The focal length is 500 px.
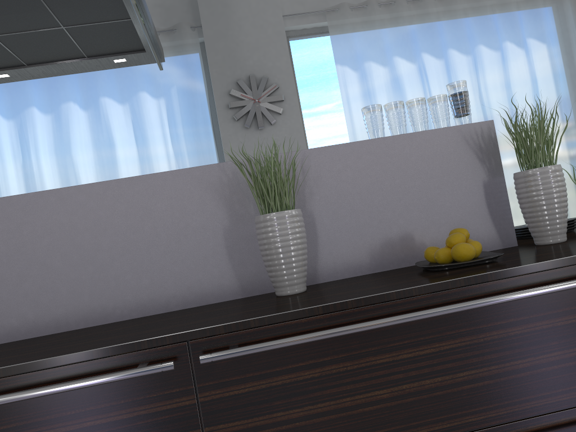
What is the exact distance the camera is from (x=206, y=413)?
1125mm

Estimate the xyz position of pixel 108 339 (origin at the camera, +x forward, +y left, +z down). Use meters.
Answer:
(1.22, 0.44, 0.30)

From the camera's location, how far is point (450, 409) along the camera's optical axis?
1.18 m

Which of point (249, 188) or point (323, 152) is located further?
point (323, 152)

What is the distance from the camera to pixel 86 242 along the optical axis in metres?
1.57

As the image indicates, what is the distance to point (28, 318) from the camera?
1.54 meters

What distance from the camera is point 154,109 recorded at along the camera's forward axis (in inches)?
178

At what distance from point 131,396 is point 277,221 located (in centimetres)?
60

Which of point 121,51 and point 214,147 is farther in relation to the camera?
point 214,147

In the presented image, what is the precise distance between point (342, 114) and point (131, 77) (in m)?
2.02

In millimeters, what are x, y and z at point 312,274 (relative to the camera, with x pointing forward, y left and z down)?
(1643, -81, 194)

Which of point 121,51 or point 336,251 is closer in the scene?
point 336,251

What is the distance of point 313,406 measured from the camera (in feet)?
3.77

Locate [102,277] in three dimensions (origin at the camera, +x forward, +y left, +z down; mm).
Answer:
(1572, 584, 194)

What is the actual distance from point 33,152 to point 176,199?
3434 millimetres

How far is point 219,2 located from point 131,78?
3.49 feet

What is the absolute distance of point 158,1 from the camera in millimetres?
4675

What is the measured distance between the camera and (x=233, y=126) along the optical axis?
4534 mm

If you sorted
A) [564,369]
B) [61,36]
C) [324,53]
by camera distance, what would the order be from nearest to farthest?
[564,369], [61,36], [324,53]

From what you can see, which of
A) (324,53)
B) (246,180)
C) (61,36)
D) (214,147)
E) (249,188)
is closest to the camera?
(249,188)

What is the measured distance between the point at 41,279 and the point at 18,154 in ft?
10.9

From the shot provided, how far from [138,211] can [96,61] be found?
122cm

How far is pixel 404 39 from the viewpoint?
4810 millimetres
